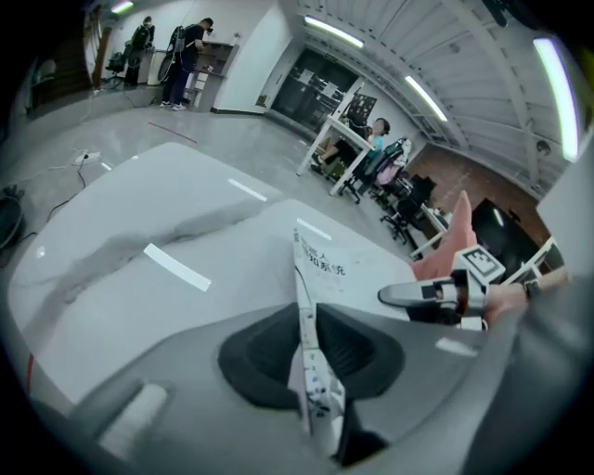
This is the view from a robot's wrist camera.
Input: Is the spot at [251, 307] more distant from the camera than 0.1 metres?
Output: yes
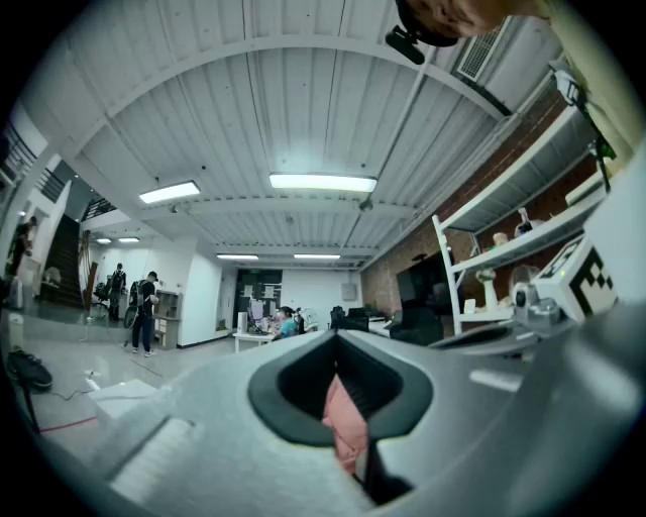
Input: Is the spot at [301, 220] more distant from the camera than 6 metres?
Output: no
